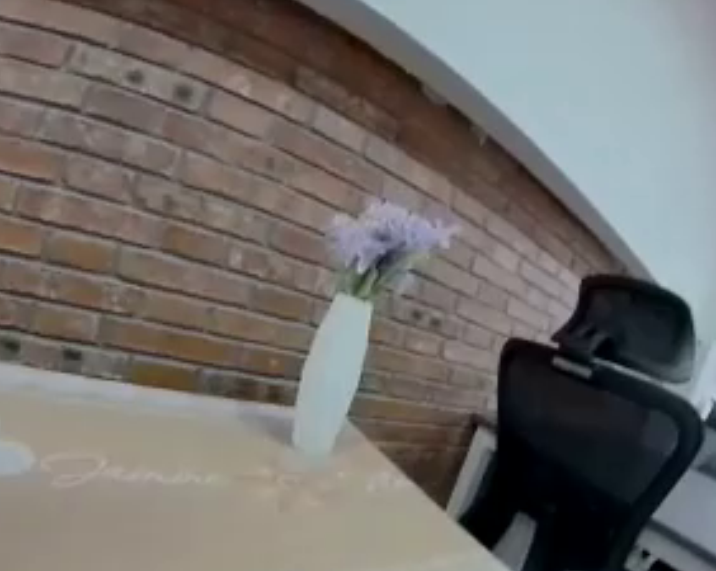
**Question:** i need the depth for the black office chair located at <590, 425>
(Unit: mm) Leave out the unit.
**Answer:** 618

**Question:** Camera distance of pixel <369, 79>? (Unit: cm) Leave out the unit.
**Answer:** 79.6

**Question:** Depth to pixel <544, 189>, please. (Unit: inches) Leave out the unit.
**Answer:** 41.8

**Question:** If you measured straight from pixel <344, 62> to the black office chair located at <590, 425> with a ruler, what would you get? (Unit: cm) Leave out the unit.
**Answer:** 87.2

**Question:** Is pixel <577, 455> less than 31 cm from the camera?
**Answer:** no

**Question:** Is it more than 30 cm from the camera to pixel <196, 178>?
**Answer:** yes

